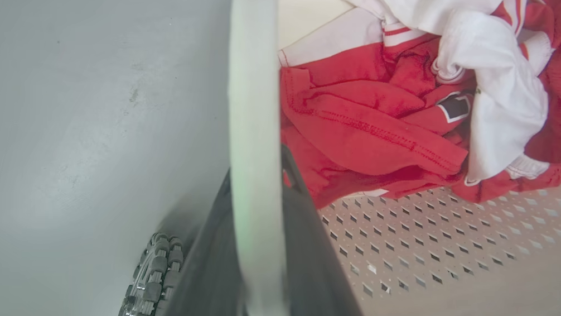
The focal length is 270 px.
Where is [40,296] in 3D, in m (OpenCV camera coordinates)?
(-0.397, 0.232, 0.438)

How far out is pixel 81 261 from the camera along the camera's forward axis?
42.8 centimetres

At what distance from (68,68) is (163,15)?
163 mm

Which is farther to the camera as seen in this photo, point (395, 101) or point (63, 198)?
point (63, 198)

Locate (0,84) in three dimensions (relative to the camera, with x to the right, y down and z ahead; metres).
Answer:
(-0.413, -0.107, 0.363)

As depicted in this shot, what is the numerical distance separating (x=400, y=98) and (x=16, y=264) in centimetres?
60.2

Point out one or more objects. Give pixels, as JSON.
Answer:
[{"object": "white handle", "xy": [255, 54]}]

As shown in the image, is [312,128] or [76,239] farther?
[76,239]

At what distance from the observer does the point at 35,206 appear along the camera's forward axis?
40.6 centimetres

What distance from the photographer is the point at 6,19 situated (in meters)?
0.340

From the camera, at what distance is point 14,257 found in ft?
1.358

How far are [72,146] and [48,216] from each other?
0.378 ft

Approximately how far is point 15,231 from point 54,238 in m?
0.060

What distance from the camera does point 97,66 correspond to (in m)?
0.386

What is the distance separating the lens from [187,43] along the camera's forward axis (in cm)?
39.9

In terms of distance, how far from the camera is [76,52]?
37.4cm

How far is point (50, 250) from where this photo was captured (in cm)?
41.9
